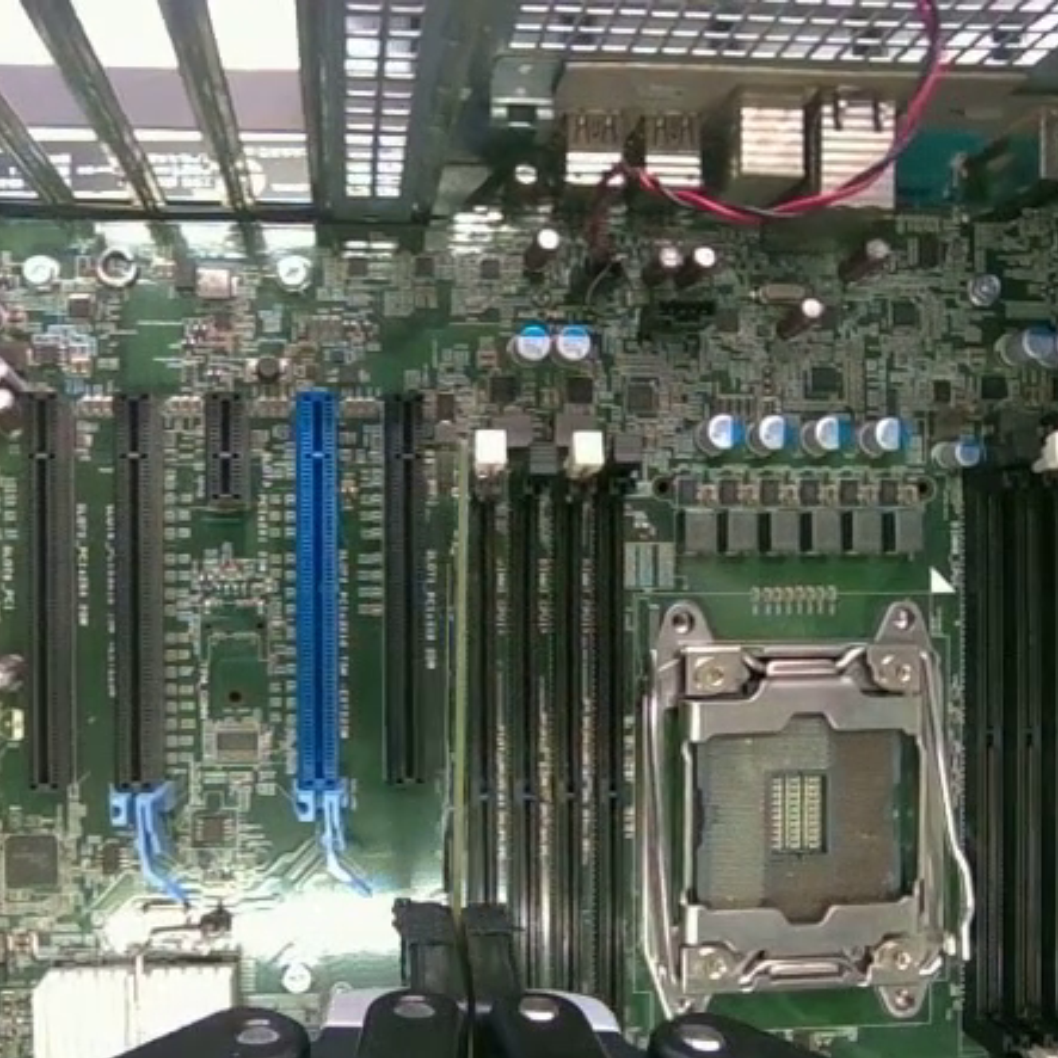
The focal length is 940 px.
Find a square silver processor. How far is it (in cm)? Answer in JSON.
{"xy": [801, 846], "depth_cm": 22.9}
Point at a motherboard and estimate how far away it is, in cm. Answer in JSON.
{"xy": [302, 586], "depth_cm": 21.6}
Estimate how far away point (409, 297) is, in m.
0.226
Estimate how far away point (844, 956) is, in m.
0.229
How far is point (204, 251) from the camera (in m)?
0.222
